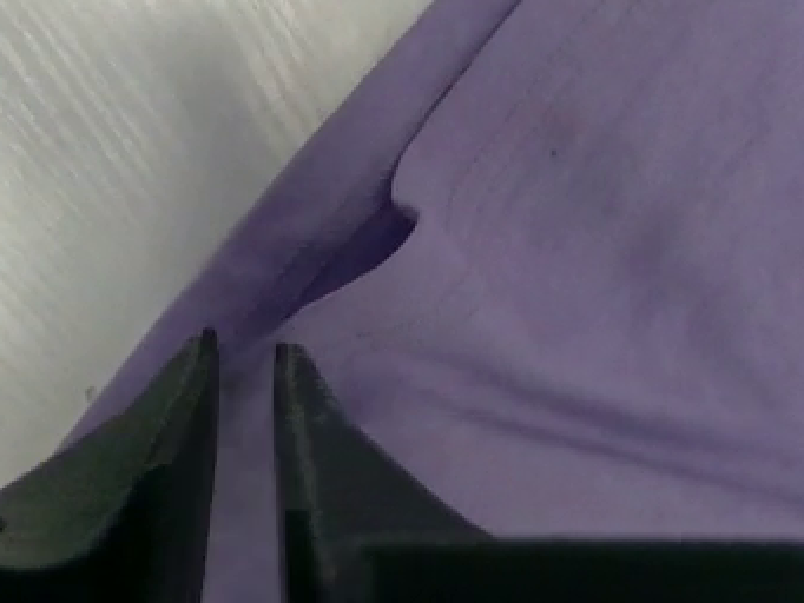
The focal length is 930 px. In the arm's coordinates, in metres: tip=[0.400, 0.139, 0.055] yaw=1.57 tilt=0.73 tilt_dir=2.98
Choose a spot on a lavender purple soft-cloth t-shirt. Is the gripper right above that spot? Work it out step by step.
Lavender purple soft-cloth t-shirt: at (701, 149)
Where the gripper would land: (226, 308)
Gap right in the image ≈ 0.100 m
Gap up in the image ≈ 0.033 m
Image right, in the arm's axes = (cos(yaw), sin(yaw)) = (cos(1.57), sin(1.57)) = (0.001, 1.000)
Image up, in the arm's axes = (-sin(yaw), cos(yaw)) = (-1.000, 0.001)
Move = gap right × image right + gap up × image up = 0.100 × (0.001, 1.000) + 0.033 × (-1.000, 0.001) = (-0.033, 0.100) m
Target = tip + move = (0.400, 0.139) + (-0.033, 0.100) = (0.367, 0.239) m
Length of the move = √((-0.033)² + 0.100²) = 0.105 m
Lined up (within 0.02 m)? 0.105 ≥ 0.02, so no
